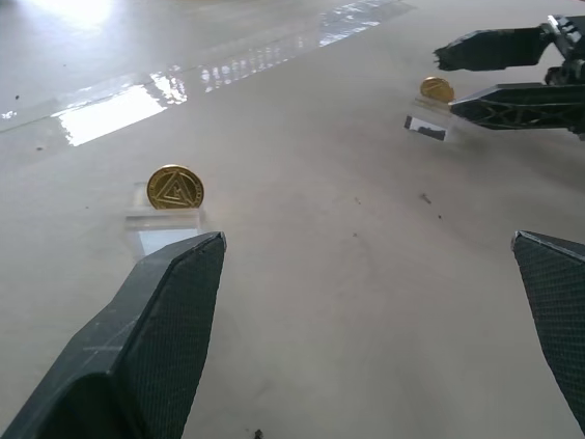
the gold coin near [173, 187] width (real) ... 0.023 m
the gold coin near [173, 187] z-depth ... 0.182 m
